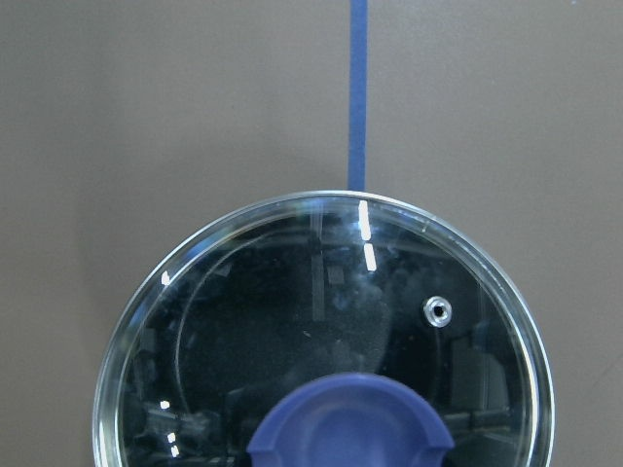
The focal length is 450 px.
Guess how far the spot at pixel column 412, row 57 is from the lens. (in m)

0.263 metres

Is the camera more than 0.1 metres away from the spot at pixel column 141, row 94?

Yes

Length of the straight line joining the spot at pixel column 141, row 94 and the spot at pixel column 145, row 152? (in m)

0.032 metres

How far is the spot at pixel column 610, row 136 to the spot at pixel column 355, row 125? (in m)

0.157 metres

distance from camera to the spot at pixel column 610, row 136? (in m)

0.273 metres

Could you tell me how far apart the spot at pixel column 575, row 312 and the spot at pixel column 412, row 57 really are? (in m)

0.181 metres

